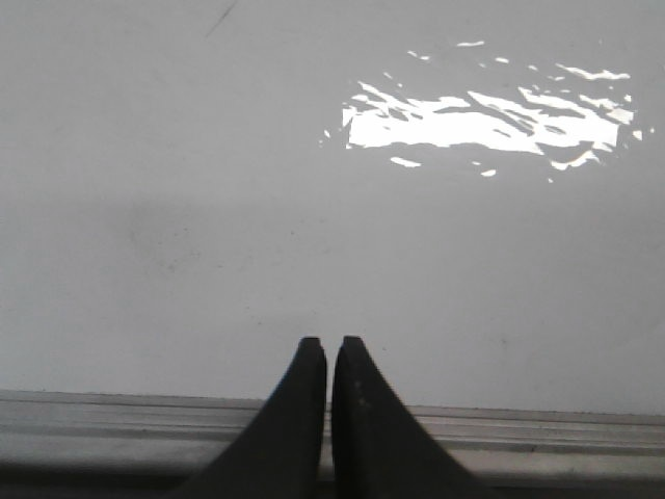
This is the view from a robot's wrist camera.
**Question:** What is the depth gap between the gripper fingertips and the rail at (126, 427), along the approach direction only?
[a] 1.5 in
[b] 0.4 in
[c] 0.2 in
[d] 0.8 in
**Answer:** [d]

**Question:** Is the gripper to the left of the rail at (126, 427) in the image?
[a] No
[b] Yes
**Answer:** [a]

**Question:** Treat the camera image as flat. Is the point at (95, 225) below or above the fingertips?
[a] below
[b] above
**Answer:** [b]

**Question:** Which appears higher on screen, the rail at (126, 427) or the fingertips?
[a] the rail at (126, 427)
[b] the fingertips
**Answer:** [b]

